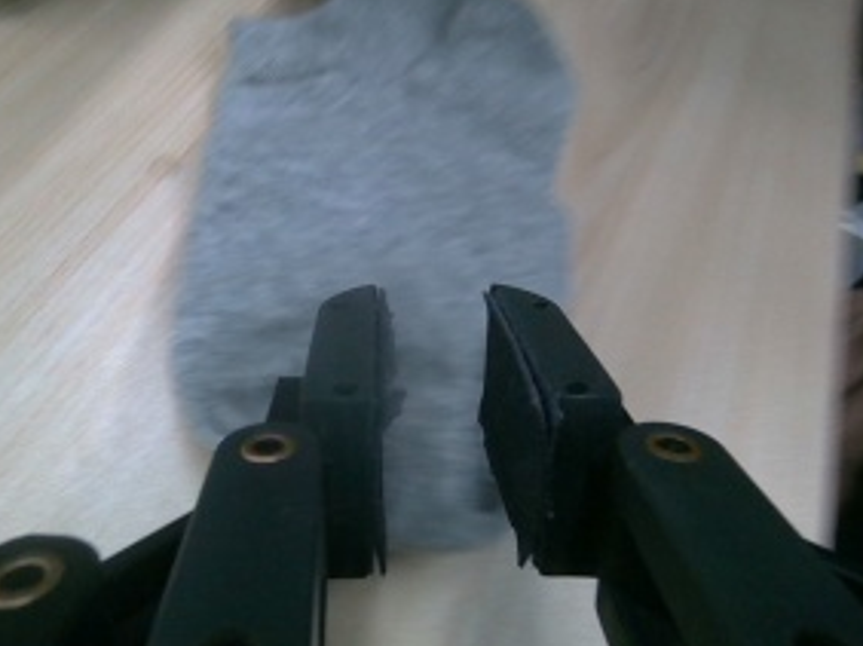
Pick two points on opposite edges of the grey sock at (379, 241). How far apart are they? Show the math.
Real span ≈ 7.4 cm
Edges: (199, 202), (564, 281)
Span in pixels = √((564 − 199)² + (281 − 202)²) = 373 px
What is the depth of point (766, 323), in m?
0.152
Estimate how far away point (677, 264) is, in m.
0.154
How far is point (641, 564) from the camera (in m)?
0.066
